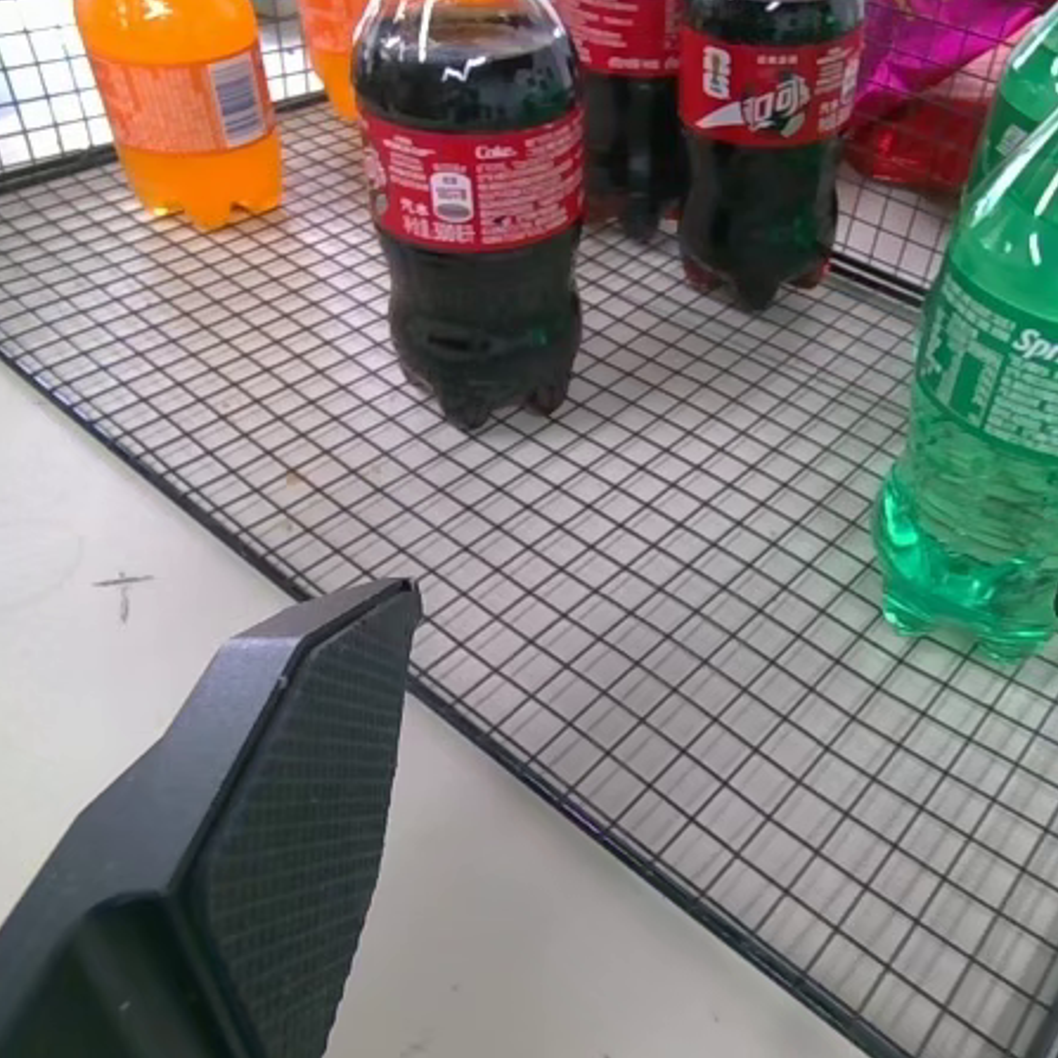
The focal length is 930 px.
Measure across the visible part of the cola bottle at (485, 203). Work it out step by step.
Actual size ≈ 5.9 cm
Edge pixels: (372, 214), (580, 195)
Apparent size = √((580 − 372)² + (214 − 195)²) = 209 px
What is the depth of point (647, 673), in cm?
24.4
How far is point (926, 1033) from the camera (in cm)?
18.3
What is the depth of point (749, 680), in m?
0.246
